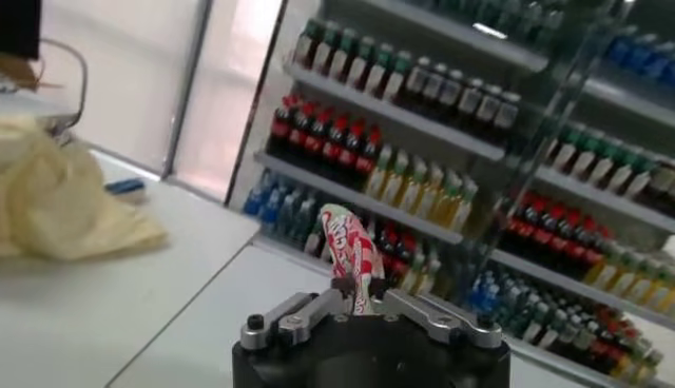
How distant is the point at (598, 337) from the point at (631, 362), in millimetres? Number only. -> 170
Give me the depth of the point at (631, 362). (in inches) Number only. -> 55.6
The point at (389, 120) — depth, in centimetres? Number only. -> 158.2
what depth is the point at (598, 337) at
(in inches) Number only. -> 55.3
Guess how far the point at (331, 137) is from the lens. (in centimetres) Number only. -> 134.3
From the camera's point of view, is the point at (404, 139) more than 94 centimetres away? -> Yes.
